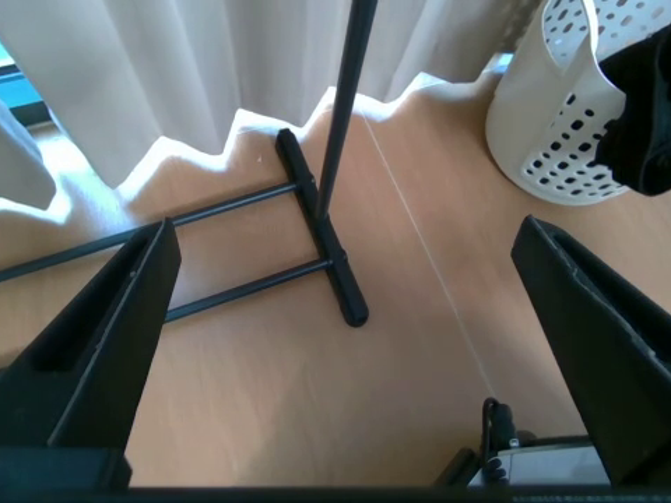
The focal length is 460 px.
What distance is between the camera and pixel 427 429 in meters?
0.758

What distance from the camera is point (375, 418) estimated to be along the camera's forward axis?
0.754 m

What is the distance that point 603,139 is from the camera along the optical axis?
65.6 centimetres

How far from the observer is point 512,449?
1.743 ft

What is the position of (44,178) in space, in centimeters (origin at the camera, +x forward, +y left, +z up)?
(74.2, 48.8, 12.3)

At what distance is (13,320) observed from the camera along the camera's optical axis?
733mm

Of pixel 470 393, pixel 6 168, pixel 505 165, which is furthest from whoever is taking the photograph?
pixel 505 165

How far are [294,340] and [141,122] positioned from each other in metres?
0.450

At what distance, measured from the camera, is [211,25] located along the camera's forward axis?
0.626m

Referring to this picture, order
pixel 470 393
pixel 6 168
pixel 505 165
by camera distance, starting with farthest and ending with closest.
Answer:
pixel 505 165
pixel 470 393
pixel 6 168

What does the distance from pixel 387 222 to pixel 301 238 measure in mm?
169

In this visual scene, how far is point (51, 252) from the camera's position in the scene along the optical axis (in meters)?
0.783

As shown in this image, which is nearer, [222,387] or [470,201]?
[222,387]

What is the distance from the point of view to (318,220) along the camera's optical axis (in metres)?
0.820

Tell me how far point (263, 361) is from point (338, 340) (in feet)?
0.436

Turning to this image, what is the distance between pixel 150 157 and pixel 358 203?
1.345 feet

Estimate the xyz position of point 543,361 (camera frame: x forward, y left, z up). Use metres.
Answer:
(0.819, -0.364, -0.193)

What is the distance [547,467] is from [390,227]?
0.480 metres

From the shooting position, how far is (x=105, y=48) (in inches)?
23.39

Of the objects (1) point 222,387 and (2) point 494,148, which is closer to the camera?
(1) point 222,387

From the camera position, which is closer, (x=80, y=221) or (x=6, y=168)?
(x=6, y=168)

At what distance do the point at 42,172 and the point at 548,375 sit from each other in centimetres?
92.7

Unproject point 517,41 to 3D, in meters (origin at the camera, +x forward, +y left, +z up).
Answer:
(0.879, -0.345, 0.400)
